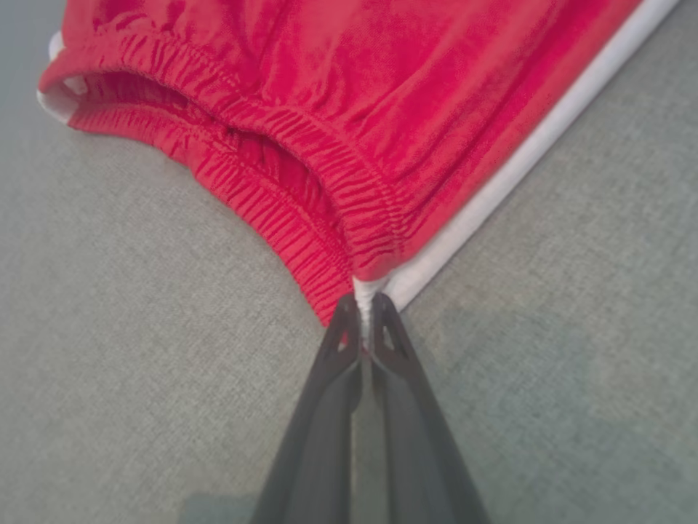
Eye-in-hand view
Depth of the surface at 20,324 from the viewer?
=> 15.5 cm.
how far between the surface at 189,334 and the surface at 20,324
=> 9.0 cm.
Let me know the depth of the surface at 449,81.
=> 10.5 cm.
What's the distance from my viewpoint to the surface at 539,45?
=> 10.2 cm.
